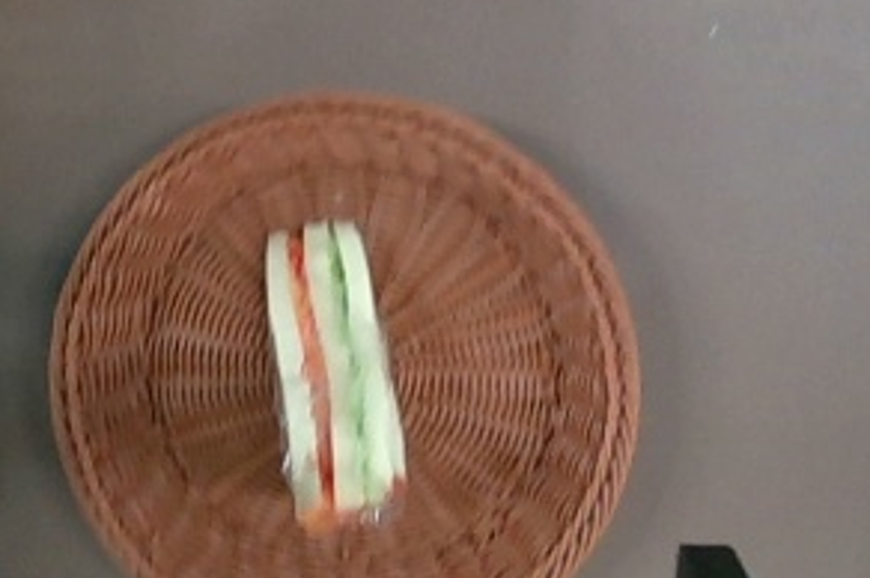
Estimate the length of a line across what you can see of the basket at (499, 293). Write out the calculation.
Physical size ≈ 29.0 cm
Opposite edges: (52, 382), (636, 382)
Size in pixels = 636 − 52 = 584 px
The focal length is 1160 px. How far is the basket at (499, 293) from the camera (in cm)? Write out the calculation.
Distance = focal length × physical size / size in pixels = 1160 × 29.0 / 584 = 57.6 cm
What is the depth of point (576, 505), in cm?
57.1
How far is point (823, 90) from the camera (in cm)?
58.9
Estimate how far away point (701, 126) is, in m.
0.59
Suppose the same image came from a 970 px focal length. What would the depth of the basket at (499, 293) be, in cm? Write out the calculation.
Distance = focal length × physical size / size in pixels = 970 × 29.0 / 584 = 48.2 cm
